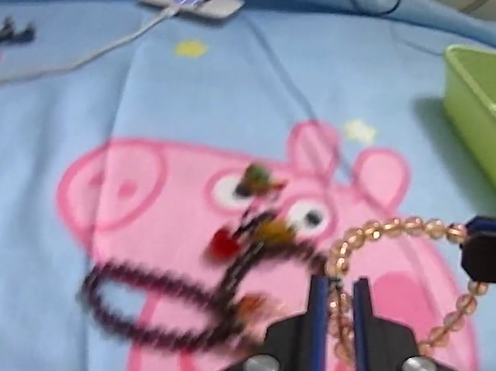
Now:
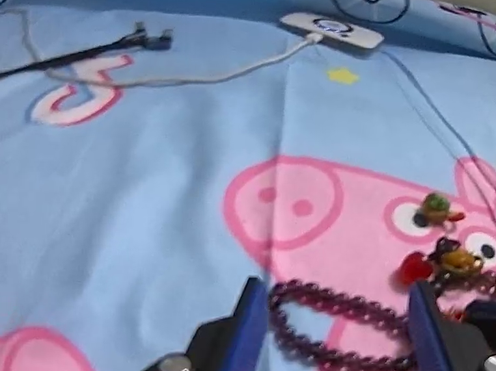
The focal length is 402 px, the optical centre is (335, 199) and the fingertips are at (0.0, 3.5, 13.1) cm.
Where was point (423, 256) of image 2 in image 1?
[231, 230]
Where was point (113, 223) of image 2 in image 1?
out of view
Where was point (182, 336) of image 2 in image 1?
[22, 320]
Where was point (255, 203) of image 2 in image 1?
[85, 189]
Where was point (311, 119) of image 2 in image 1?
[150, 98]
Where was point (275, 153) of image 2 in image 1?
[108, 137]
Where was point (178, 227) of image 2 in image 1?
[21, 219]
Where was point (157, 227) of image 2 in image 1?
[4, 222]
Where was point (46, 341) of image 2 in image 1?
out of view
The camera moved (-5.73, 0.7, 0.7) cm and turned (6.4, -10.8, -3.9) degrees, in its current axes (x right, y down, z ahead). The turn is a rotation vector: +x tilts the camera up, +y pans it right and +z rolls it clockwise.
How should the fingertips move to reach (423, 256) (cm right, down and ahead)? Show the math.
Same point in image 1: (231, 230)
Lens distortion: small
With the camera's turn undone = (231, 230) rotated by (-6.4, 10.8, 3.9) degrees = (305, 270)
Disparity in x = 305 - 423 = -118 px
Pixels from centre = 305 - 335 = -30 px
Depth = (focal length · move right - pixels from centre · move ahead) / disparity = (402 · (-5.73) - (-30) · 0.7) / (-118) = (-2303.46 - (-21)) / (-118) = -2282.46 / (-118) = 19.3 cm
Right of the camera = (x - centre x) · depth / focal length = (423 - 335) · 19.3 / 402 = 4.2 cm
Down from the camera = (y - centre y) · depth / focal length = (256 - 199) · 19.3 / 402 = 2.7 cm
Offset = (right, down, depth) - fingertips = (4.2, 2.7, 19.3) - (0.0, 3.5, 13.1) = (4.2, -0.8, 6.2) cm
Between the fingers? no
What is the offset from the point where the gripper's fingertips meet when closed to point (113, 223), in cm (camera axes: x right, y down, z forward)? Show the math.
Same point in image 1: out of view, so can't triangulate
Depth ≈ 17.1 cm
Right of the camera ≈ -10.6 cm
Down from the camera ≈ 1.2 cm
Offset = (right, down, depth) - fingertips = (-10.6, 1.2, 17.1) - (0.0, 3.5, 13.1) = (-10.6, -2.3, 4.0) cm
Between the fingers? no
